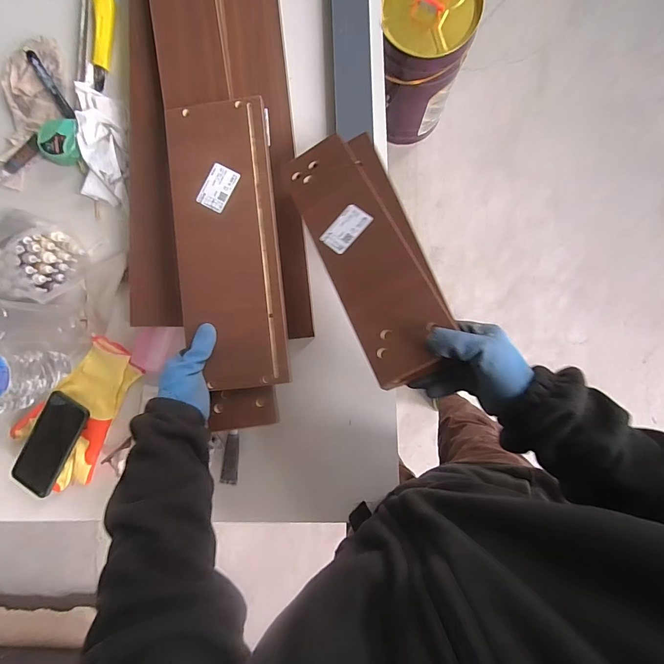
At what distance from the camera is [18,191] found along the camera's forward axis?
0.64m

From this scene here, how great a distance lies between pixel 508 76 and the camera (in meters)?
1.39

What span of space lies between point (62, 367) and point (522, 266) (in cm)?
141.7

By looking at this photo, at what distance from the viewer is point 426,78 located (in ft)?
3.44

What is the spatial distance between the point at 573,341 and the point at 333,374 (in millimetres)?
1199

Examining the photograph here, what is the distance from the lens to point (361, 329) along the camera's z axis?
41.2 centimetres

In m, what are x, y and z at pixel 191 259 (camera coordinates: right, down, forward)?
(-0.193, -0.100, 0.493)

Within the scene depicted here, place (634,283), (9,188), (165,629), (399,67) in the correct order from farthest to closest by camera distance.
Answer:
(634,283) → (399,67) → (9,188) → (165,629)

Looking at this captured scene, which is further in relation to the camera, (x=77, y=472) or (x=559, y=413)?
(x=77, y=472)

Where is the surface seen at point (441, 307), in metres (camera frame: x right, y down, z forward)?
(0.118, -0.027, 0.388)

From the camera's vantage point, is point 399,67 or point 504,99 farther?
point 504,99

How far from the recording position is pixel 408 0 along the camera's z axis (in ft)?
3.13

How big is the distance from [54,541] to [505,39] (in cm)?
278.1

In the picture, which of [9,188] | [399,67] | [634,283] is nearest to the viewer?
[9,188]

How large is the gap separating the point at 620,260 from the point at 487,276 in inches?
19.48

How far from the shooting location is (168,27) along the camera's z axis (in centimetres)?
53.4

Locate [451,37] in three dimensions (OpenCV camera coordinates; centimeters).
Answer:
(31.8, -78.6, 95.7)

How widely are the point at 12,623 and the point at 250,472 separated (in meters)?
1.72

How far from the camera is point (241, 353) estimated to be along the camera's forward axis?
0.49m

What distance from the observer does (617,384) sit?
135.3 centimetres

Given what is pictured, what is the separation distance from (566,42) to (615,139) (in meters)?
0.40

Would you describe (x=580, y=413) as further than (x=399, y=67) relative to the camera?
No

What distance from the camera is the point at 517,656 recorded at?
0.17 m
